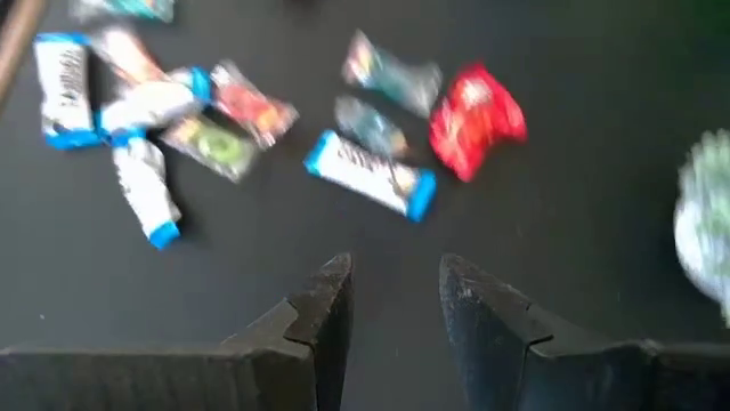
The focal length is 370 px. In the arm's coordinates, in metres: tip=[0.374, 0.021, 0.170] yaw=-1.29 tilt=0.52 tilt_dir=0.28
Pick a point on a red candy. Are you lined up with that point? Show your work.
Red candy: pixel (477, 118)
Going straight down, the gripper lands at: (381, 272)
Gap right in the image ~ 0.074 m
Gap up in the image ~ 0.117 m
Image right, in the arm's axes = (cos(yaw), sin(yaw)) = (cos(-1.29), sin(-1.29)) = (0.277, -0.961)
Image up, in the arm's axes = (-sin(yaw), cos(yaw)) = (0.961, 0.277)
Move = gap right * image right + gap up * image up = 0.074 * (0.277, -0.961) + 0.117 * (0.961, 0.277) = (0.133, -0.039) m
Goal = tip + move = (0.374, 0.021) + (0.133, -0.039) = (0.507, -0.018) m
Distance to move = sqrt(0.133**2 + (-0.039)**2) = 0.139 m
Lined up (within 0.02 m)? 0.139 >= 0.02, so no
